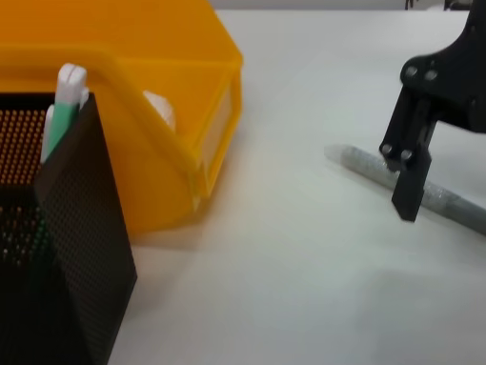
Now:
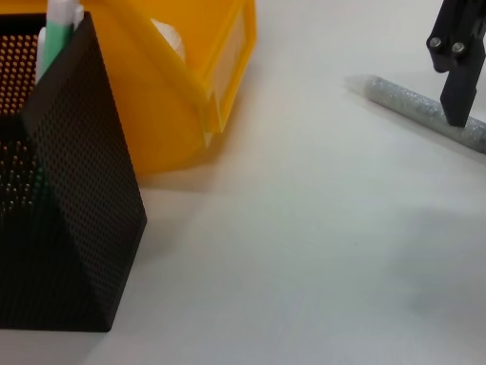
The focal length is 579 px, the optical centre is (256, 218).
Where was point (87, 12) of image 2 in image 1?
[91, 93]
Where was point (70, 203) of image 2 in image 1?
[70, 263]
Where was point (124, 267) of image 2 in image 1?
[115, 321]
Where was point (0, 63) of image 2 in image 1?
[8, 134]
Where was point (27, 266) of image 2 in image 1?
[26, 320]
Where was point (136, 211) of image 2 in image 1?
[128, 268]
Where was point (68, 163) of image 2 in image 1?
[70, 227]
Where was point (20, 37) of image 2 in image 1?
[28, 112]
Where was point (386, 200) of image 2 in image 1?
[360, 260]
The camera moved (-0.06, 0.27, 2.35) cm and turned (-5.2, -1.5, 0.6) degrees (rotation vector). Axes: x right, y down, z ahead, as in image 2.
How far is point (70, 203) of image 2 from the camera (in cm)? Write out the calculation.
Same point in image 1: (70, 263)
Lens distortion: small
With the camera's turn undone = (70, 263) rotated by (5.2, 1.5, -0.6) degrees = (87, 212)
Parallax in x = 87 − 70 = 17 px
Pixels from centre = 87 − 256 = -169 px
Depth = (focal length × move right − pixels from centre × move ahead) / parallax = (579 × (-0.06) − (-169) × 2.35) / 17 = (-34.74 − (-397.15)) / 17 = 362.41 / 17 = 21.3 cm
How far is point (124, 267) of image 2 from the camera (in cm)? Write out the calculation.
Same point in image 1: (115, 321)
Lens distortion: small
With the camera's turn undone = (115, 321) rotated by (5.2, 1.5, -0.6) degrees = (133, 268)
Parallax in x = 133 − 124 = 9 px, too small to triangulate
Estimated depth ≈ 26.6 cm
